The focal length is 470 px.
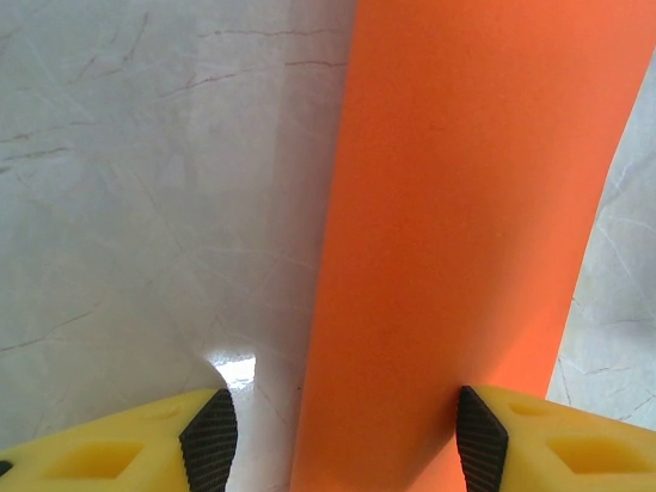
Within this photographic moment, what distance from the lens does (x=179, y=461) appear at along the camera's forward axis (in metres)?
0.067

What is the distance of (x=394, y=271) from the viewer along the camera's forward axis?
9.4cm

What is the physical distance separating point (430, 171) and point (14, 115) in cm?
6.9

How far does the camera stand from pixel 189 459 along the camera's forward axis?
0.232ft

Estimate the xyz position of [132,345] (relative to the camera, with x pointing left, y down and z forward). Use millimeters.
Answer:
(34, 17, 82)

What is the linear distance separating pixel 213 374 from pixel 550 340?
93 mm

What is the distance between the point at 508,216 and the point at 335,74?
5.0 centimetres

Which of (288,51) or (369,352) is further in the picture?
(369,352)

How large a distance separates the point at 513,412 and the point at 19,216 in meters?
0.082

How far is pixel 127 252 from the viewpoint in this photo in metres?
0.077

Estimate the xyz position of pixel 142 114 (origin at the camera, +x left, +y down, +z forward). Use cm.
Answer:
(2.8, -2.0, 7.1)

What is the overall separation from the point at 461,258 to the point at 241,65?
5.9cm

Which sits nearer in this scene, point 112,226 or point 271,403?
point 112,226

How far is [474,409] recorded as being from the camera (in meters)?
0.081

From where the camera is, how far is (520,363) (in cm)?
12.4

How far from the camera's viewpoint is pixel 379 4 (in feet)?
0.259

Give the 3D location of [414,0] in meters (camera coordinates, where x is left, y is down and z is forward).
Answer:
(-0.015, -0.043, 0.080)

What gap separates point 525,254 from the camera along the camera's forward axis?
0.110 meters

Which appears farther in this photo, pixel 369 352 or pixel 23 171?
pixel 369 352

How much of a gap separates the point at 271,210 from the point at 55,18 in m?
0.043

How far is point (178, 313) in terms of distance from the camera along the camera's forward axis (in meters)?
0.084
